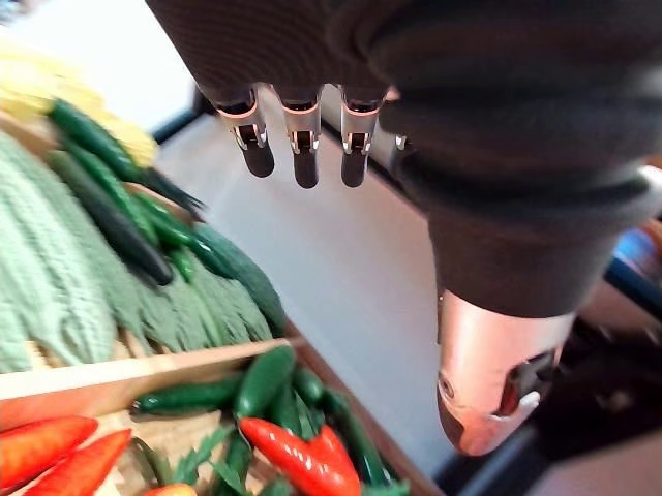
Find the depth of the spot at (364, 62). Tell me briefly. 63 mm.
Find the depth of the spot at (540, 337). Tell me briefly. 74 mm.
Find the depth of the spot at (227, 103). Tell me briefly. 122 mm.
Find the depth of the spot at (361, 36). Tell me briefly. 54 mm.
